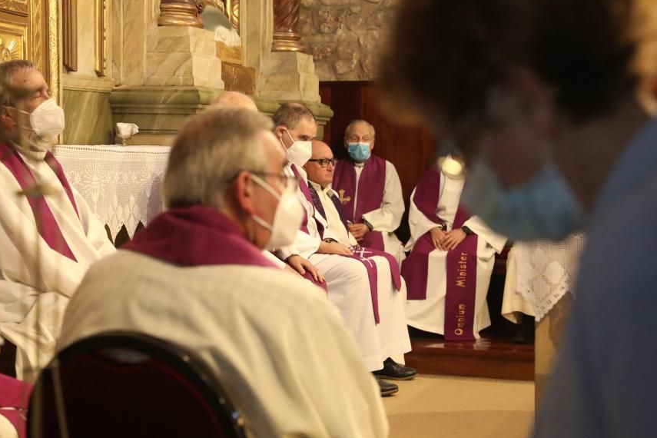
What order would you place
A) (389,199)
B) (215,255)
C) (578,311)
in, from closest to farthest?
(578,311) < (215,255) < (389,199)

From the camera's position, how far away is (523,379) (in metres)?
6.46

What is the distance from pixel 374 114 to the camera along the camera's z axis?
30.0ft

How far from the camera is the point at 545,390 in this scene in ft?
3.45

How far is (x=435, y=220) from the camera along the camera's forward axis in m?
7.63

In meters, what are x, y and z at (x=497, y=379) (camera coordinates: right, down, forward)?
(1.07, 1.01, 6.51)

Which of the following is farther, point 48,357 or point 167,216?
point 48,357

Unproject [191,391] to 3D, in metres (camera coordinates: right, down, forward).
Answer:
(-0.23, 0.29, 1.73)

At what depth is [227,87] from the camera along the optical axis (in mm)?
7471

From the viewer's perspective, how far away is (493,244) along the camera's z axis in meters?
7.28

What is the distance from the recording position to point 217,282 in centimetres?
193

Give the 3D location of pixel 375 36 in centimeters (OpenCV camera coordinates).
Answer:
(43, -166, 937)

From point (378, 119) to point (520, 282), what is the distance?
3993 millimetres

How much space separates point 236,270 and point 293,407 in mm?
286

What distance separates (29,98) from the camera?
437cm

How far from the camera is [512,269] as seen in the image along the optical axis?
707 cm

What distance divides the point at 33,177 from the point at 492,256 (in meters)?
3.82

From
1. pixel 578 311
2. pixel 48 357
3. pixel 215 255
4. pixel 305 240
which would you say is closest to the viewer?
pixel 578 311

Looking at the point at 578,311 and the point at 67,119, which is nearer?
the point at 578,311

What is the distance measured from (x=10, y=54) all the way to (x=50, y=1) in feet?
1.86

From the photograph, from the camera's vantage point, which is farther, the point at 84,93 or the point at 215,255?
the point at 84,93

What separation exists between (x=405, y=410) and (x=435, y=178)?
277 cm

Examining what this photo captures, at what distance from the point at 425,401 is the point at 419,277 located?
159 centimetres
